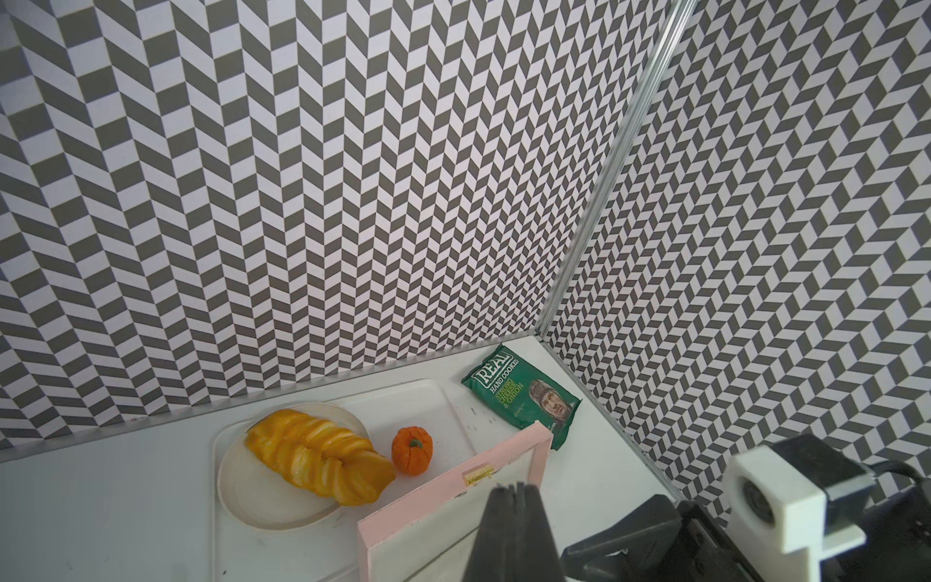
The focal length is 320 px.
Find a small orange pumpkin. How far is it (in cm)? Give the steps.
Position in the image: (413, 449)
Opposite edges: (392, 451), (433, 451)
Apparent size = 433 - 392 = 41 px
Real size ≈ 6.9 cm
Depth = focal length × real size / apparent size = 320 × 6.9 / 41 = 53.9 cm
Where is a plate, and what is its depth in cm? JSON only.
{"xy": [241, 483], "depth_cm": 48.0}
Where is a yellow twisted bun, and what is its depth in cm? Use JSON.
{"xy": [323, 461], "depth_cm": 46.7}
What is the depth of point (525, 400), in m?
0.75
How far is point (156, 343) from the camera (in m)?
0.48
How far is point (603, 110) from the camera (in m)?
0.67
